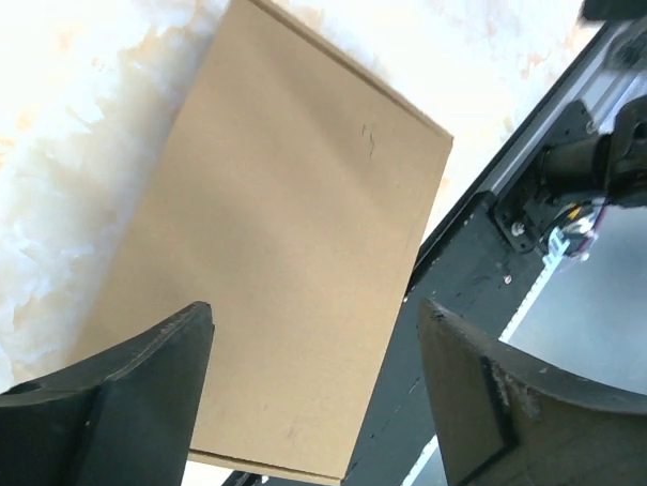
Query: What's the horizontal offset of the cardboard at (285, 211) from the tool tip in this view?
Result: Left: 17 millimetres
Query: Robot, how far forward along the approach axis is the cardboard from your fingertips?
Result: 104 millimetres
